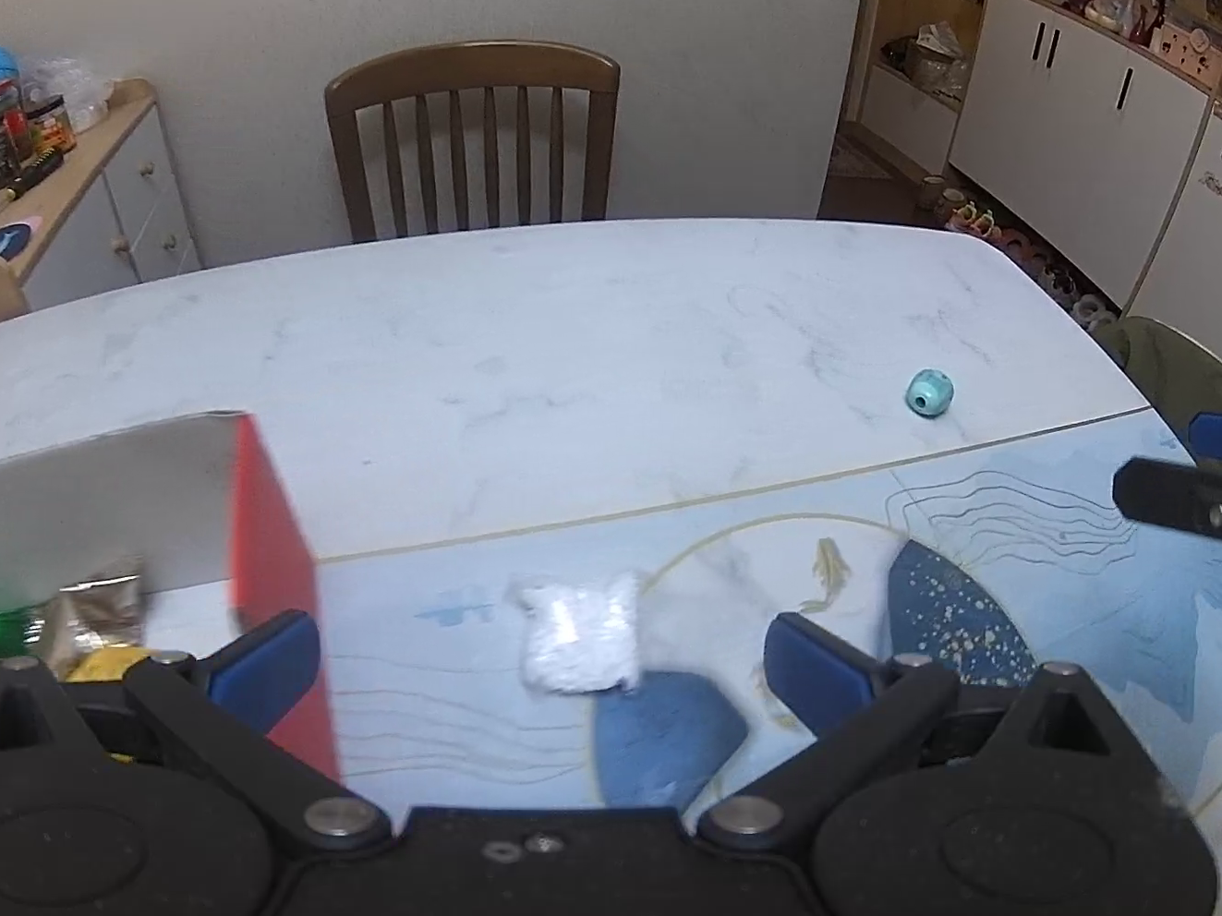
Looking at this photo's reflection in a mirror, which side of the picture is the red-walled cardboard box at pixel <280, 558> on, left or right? Right
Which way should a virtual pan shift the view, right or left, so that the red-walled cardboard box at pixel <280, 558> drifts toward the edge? Right
